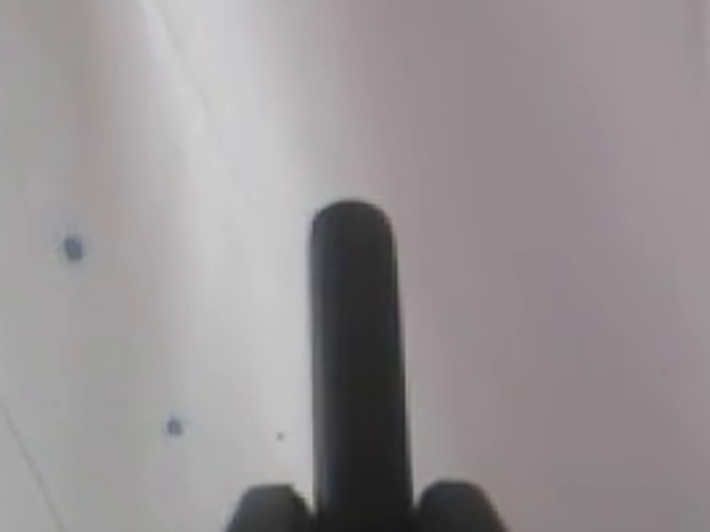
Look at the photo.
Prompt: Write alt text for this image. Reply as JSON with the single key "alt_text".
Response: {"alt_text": "A blurry view of a dark, round-ended bar rising from the bottom edge between two dark rounded tips, against a pale surface with a few small spots."}

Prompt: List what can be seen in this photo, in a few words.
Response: dark rounded bar, two dark rounded tips, pale surface, small dark spots

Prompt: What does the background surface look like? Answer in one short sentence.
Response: It is a plain, pale grey to pinkish surface with a few small bluish-dark spots on the left.

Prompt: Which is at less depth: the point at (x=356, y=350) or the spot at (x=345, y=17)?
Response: Pretty sure it's the point at (x=356, y=350).

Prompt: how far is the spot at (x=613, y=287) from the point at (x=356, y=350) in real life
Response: The distance is about 31.2cm.

